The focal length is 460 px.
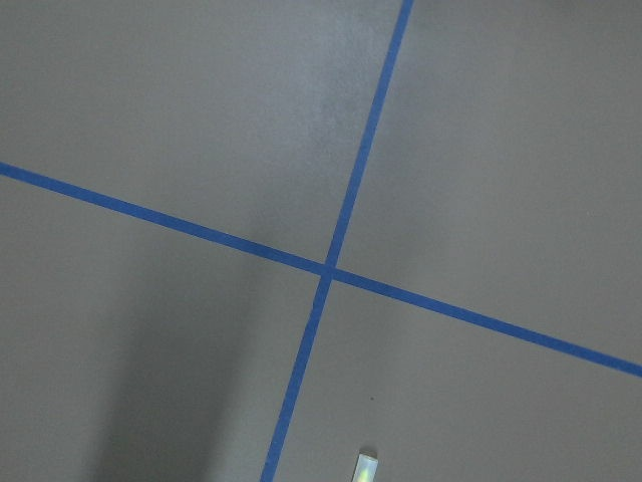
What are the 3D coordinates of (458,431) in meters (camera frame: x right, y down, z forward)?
(0.117, 0.163, 0.393)

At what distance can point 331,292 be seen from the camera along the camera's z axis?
0.402m

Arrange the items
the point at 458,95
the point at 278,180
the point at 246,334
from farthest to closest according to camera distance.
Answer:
the point at 458,95, the point at 278,180, the point at 246,334

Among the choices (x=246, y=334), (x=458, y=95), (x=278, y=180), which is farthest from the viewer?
(x=458, y=95)

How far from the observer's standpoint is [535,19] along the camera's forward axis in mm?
473

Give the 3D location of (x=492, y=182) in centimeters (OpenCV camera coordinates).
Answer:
(16.1, -5.4, 43.7)

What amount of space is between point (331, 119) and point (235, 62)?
0.104 m

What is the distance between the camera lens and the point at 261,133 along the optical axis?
0.420 metres

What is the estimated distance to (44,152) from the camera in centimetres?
39.6

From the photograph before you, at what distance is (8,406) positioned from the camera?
0.359m

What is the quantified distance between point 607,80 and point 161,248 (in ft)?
1.532

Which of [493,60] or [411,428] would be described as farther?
[493,60]

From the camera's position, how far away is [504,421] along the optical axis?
399 mm

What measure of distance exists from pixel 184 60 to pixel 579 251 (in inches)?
16.07

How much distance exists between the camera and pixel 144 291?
0.385m

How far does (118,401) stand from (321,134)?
0.284 m

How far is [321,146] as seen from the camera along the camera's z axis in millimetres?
424

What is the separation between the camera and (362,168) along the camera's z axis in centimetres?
42.5

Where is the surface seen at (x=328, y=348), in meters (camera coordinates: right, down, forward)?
(0.006, 0.093, 0.393)

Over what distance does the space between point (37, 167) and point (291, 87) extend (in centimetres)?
23.1

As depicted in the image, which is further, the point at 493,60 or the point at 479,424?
the point at 493,60

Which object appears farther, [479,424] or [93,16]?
[93,16]

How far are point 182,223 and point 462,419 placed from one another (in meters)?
0.293
